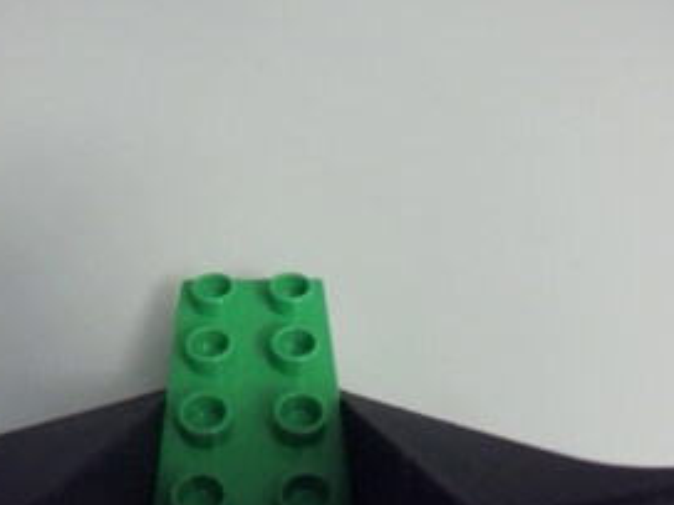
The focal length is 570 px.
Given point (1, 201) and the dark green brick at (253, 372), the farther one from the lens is point (1, 201).
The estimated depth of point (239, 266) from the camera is 147 millimetres.
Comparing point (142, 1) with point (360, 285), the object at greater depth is point (142, 1).
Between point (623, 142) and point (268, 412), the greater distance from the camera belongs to point (623, 142).
